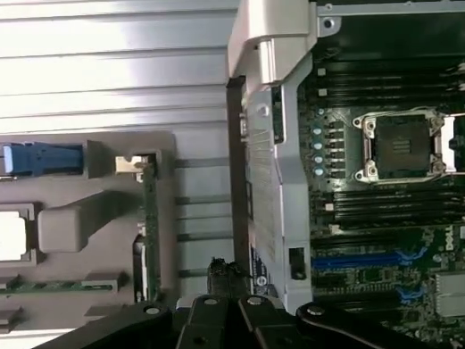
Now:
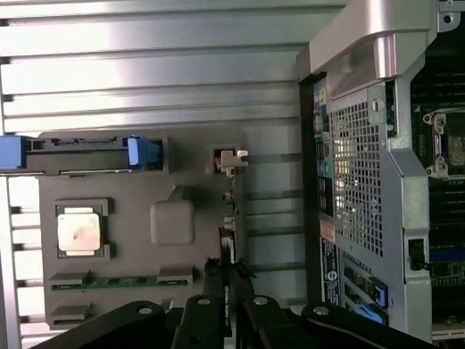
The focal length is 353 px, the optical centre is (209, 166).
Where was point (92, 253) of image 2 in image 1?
[18, 258]
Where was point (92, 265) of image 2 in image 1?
[20, 269]
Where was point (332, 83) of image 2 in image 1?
[250, 87]
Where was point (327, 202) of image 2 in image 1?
[251, 207]
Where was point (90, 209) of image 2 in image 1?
[16, 213]
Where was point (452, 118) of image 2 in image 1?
[383, 122]
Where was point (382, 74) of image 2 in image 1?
[265, 79]
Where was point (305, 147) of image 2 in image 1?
[232, 151]
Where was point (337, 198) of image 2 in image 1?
[254, 204]
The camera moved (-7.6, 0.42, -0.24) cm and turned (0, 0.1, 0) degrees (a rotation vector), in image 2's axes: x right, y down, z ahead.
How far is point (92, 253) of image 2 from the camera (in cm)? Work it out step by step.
Match in image 1: (18, 258)
Lens distortion: small
Corrected for the turn = (18, 258) rotated by (0, -0.1, 0) degrees = (17, 258)
Disparity in x = 17 - 92 = -75 px
Pixels from centre = 17 - 209 = -192 px
Depth = (focal length · move right - pixels from centre · move ahead) / disparity = (353 · (-7.6) - (-192) · (-0.24)) / (-75) = (-2682.8 - 46.08) / (-75) = -2728.88 / (-75) = 36.4 cm
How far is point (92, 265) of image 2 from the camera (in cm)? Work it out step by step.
Match in image 1: (20, 269)
Lens distortion: small
Corrected for the turn = (20, 269) rotated by (0, -0.1, 0) degrees = (19, 269)
Disparity in x = 19 - 92 = -73 px
Pixels from centre = 19 - 209 = -190 px
Depth = (focal length · move right - pixels from centre · move ahead) / disparity = (353 · (-7.6) - (-190) · (-0.24)) / (-73) = (-2682.8 - 45.6) / (-73) = -2728.4 / (-73) = 37.4 cm
